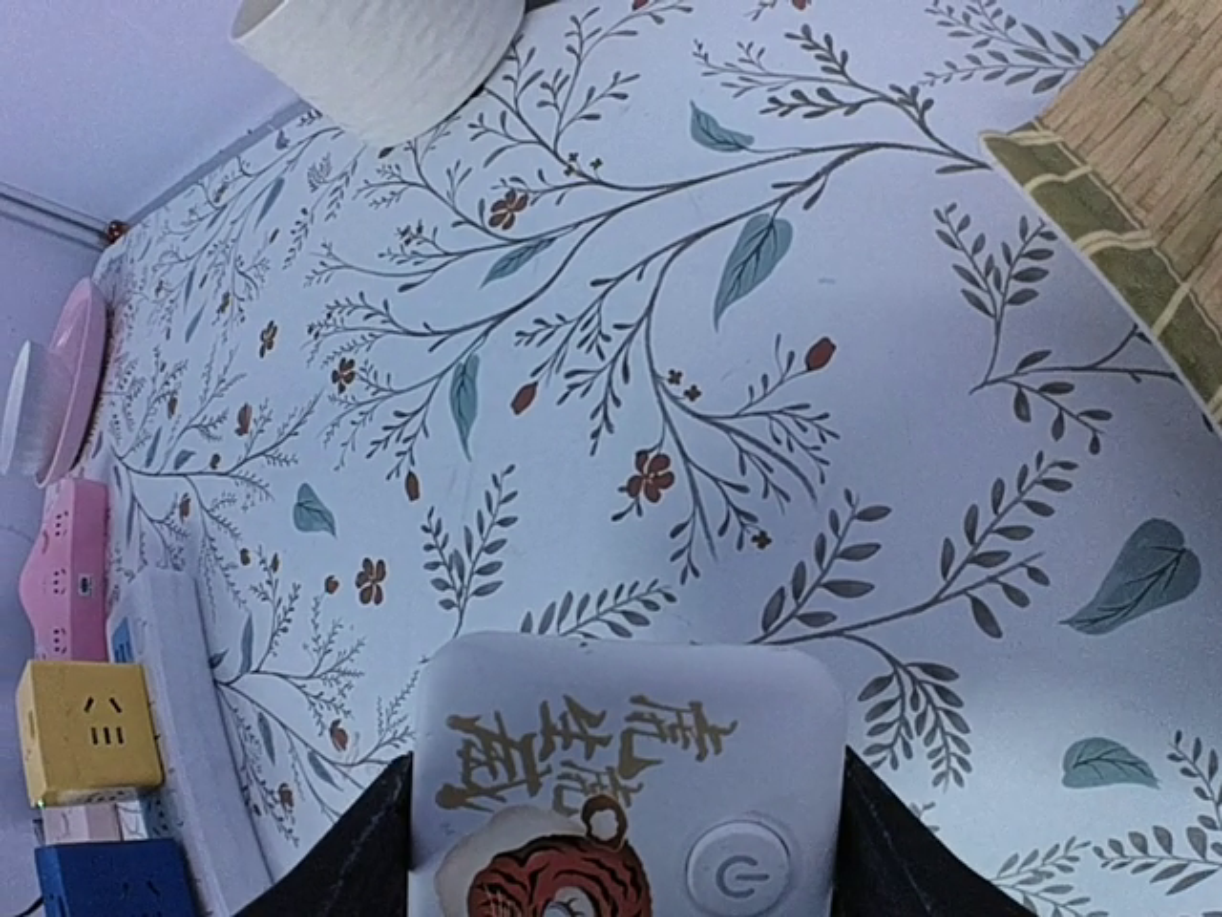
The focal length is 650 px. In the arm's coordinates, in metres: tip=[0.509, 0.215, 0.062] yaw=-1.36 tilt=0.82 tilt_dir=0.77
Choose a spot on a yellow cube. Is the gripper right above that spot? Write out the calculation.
Yellow cube: pixel (86, 721)
Going straight down, the gripper lands at: (623, 788)
Offset right in the image ≈ -0.260 m
Offset up in the image ≈ -0.032 m, after correcting for the viewing angle (in raw pixels, the point is above the landing spot)
Image right, in the arm's axes = (cos(yaw), sin(yaw)) = (cos(-1.36), sin(-1.36)) = (0.209, -0.978)
Image up, in the arm's axes = (-sin(yaw), cos(yaw)) = (0.978, 0.209)
Move = offset right × image right + offset up × image up = -0.260 × (0.209, -0.978) + (-0.032) × (0.978, 0.209) = (-0.086, 0.248) m
New position = tip + move = (0.509, 0.215) + (-0.086, 0.248) = (0.423, 0.463) m
Length of the move = √((-0.086)² + 0.248²) = 0.262 m
Lined up (within 0.02 m)? 0.262 ≥ 0.02, so no
